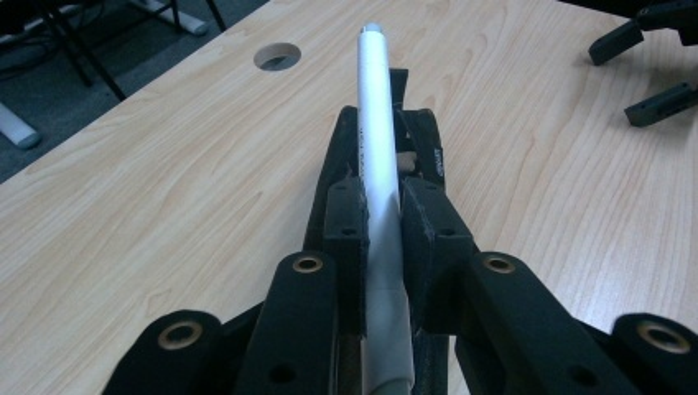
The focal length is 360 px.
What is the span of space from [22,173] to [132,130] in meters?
0.092

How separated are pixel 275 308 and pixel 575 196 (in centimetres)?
26.9

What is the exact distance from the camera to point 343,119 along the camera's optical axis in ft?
0.744

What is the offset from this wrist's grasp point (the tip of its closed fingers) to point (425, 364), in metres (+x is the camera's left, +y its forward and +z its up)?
(-0.020, 0.022, -0.056)

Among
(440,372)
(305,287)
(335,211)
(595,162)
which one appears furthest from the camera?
(595,162)

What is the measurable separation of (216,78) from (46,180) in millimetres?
171

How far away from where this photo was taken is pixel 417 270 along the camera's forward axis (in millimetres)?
86

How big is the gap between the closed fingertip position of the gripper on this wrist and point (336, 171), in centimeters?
9.1

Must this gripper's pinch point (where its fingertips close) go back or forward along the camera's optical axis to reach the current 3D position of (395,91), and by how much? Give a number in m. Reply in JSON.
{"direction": "forward", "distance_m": 0.117}

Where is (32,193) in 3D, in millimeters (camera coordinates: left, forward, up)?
(257, 287, 4)

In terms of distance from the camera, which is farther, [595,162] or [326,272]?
[595,162]

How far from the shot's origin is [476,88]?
334mm

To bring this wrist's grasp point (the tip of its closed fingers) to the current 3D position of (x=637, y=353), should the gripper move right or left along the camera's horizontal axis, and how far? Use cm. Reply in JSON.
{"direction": "right", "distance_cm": 3.5}

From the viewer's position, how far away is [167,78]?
0.364m

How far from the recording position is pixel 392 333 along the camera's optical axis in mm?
88

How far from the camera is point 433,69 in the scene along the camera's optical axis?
35.1cm

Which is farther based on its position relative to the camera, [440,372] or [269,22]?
[269,22]

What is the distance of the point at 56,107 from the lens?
1.284 meters

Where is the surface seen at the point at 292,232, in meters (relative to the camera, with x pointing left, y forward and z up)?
(0.041, 0.255, -0.025)

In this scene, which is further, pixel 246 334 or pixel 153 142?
pixel 153 142

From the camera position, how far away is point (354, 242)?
78 mm

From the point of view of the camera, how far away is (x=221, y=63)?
1.224 feet

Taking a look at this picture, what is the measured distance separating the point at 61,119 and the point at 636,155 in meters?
1.594

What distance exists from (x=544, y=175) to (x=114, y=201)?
0.335 meters

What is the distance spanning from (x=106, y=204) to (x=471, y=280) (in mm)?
297

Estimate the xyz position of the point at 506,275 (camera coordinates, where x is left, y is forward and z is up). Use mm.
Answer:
(-31, 70, -15)

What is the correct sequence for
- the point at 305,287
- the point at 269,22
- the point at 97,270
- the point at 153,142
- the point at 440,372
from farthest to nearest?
the point at 269,22 > the point at 153,142 > the point at 97,270 > the point at 440,372 > the point at 305,287
